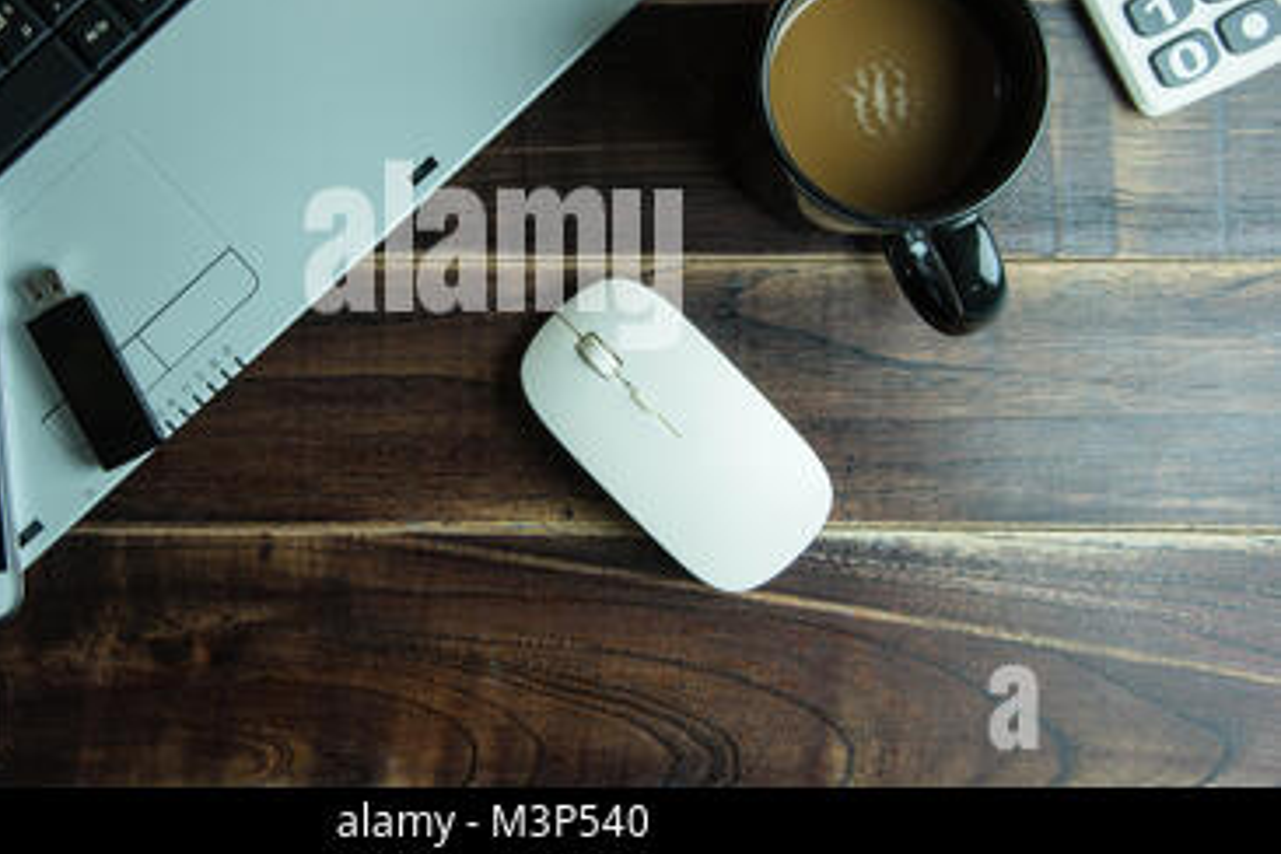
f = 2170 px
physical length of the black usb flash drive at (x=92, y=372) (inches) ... 2.7
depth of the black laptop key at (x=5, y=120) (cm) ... 70.1
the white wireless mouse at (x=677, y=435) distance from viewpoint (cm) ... 72.0
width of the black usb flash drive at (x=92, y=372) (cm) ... 2.2
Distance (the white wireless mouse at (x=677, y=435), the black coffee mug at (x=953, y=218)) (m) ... 0.119
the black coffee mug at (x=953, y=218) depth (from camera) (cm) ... 66.7
